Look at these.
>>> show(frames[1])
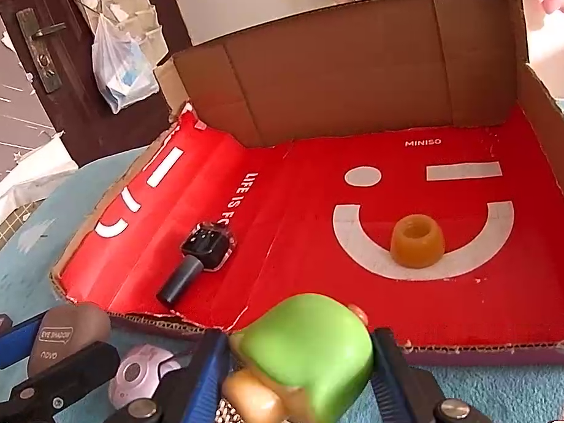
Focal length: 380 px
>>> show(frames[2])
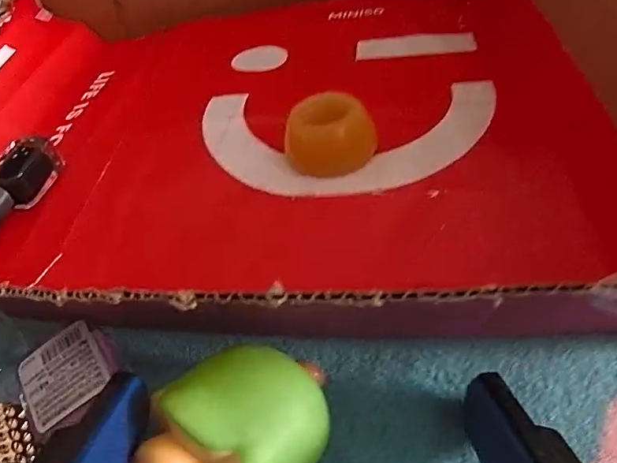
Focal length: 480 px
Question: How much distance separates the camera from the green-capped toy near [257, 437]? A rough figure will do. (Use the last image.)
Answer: I'd say 4 inches.

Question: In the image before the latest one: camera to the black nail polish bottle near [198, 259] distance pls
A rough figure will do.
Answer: Around 11 inches.

